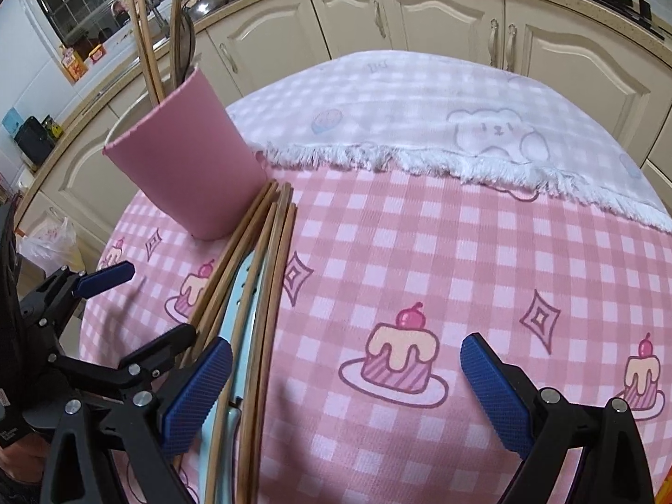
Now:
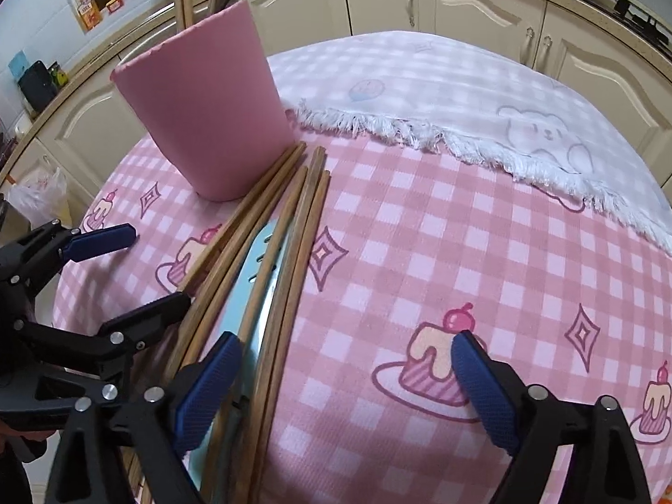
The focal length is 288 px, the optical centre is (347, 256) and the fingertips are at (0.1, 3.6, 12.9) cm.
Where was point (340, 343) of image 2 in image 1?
[311, 347]
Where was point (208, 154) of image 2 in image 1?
[193, 204]
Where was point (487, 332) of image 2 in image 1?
[438, 326]
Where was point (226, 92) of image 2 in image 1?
[197, 153]
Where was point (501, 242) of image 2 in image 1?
[449, 243]
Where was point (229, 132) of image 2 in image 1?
[206, 183]
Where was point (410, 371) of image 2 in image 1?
[370, 365]
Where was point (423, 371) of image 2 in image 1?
[380, 364]
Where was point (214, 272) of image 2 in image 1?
[212, 302]
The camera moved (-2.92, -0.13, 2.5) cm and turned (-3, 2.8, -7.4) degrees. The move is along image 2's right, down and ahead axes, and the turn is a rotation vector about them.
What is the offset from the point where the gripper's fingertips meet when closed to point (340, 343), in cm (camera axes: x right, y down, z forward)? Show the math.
In image 1: (311, 347)
Lens distortion: small
With the camera's turn undone = (311, 347) rotated by (3, -2.8, 7.4) degrees = (287, 325)
Shift in x = 287 − 340 = -53 px
Pixels from centre = 287 − 347 = -60 px
Depth = (focal length × move right − pixels from centre × move ahead) / shift = (288 × (-2.92) − (-60) × 2.5) / (-53) = (-840.96 − (-150)) / (-53) = -690.96 / (-53) = 13.0 cm
Right of the camera ≈ -0.3 cm
Down from the camera ≈ 4.1 cm
Offset = (right, down, depth) − fingertips = (-0.3, 4.1, 13.0) − (0.1, 3.6, 12.9) = (-0.4, 0.5, 0.1) cm
Between the fingers? yes
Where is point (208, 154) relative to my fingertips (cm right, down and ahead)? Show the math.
In image 1: (193, 204)
Lens distortion: too large to triangulate
Depth by eye ≈ 13.7 cm
Right of the camera ≈ -7.6 cm
Down from the camera ≈ -5.6 cm
Offset = (right, down, depth) − fingertips = (-7.6, -5.6, 13.7) − (0.1, 3.6, 12.9) = (-7.7, -9.2, 0.8) cm
Between the fingers? no
